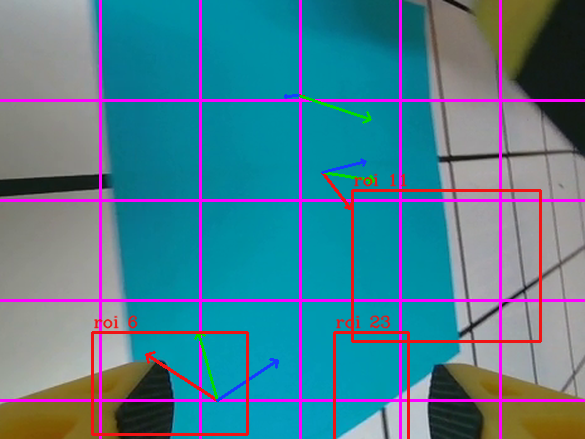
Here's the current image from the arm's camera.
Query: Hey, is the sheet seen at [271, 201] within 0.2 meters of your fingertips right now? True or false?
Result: True.
